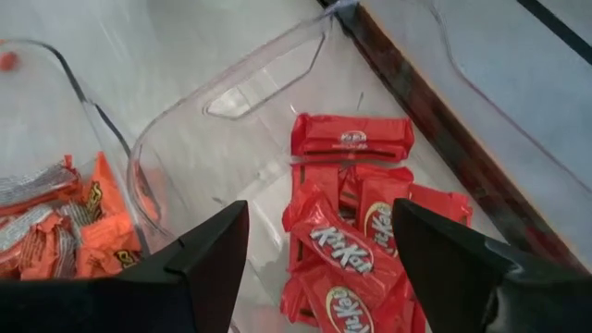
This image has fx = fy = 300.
**Question:** In a mirrored copy of this image, which would be further left, the red packet @ [447, 203] or the red wrapper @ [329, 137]?
**Answer:** the red packet

**Question:** Counting pixel rows from the top of the image, which of the red wrapper or the red packet @ [447, 203] has the higher row index?
**Answer:** the red packet

**Question:** Scanning the photo from top to bottom, which of the red wrapper or the red packet @ [447, 203] would you reach first?
**Answer:** the red wrapper

**Question:** If this photo were flipped left-to-right, would the red packet @ [447, 203] be to the right or left of the red wrapper?
**Answer:** left

